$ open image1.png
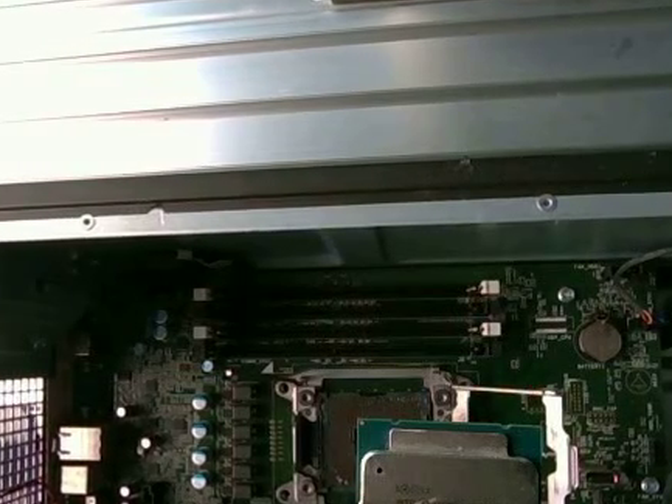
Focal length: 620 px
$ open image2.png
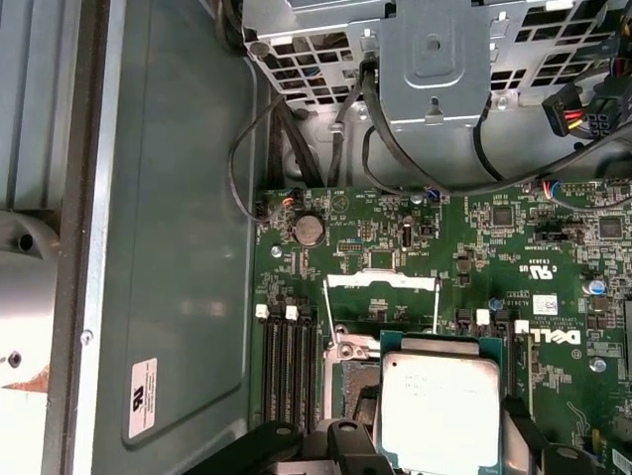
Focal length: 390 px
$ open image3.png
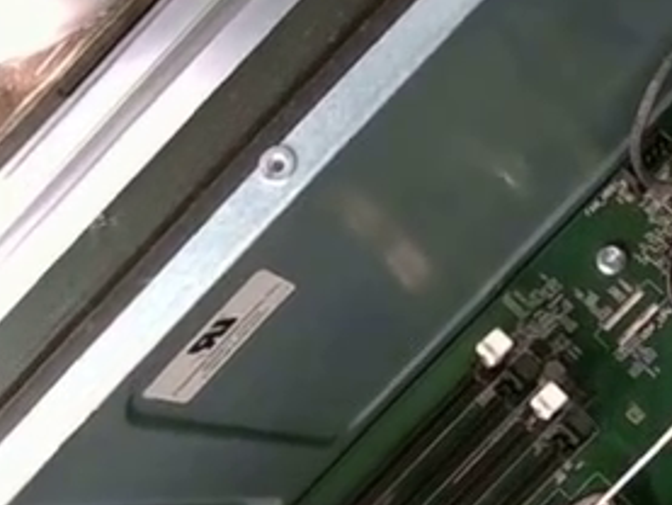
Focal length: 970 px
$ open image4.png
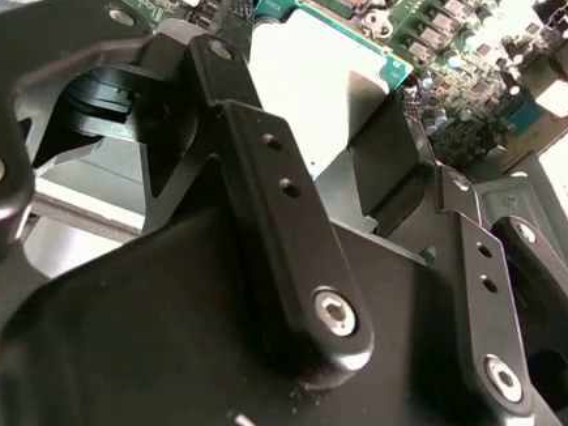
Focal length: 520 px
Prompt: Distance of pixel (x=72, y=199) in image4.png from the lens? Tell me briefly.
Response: 190 mm from the camera.

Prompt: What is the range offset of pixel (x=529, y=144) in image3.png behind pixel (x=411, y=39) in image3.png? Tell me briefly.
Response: Looks like 80 mm.

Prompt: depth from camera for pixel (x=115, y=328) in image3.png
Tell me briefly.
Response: Looks like 134 mm.

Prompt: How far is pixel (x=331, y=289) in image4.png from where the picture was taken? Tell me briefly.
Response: Depth: 74 mm.

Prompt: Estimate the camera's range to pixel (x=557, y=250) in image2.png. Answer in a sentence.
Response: The depth is 232 mm.

